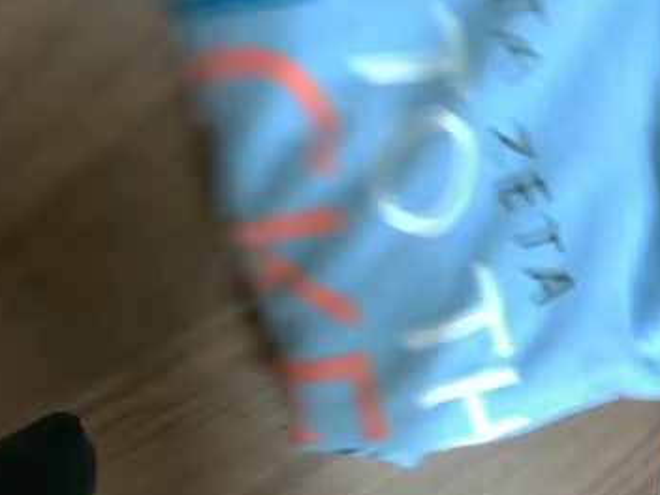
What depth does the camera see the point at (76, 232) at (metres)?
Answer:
around 0.210 m
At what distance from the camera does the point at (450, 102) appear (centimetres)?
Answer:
around 19.0 cm
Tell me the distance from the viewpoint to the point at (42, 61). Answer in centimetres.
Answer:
around 19.3 cm
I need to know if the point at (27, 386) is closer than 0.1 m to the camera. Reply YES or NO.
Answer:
NO
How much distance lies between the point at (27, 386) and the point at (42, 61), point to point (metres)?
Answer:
around 0.111 m
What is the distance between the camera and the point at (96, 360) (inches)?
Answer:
around 8.8 in
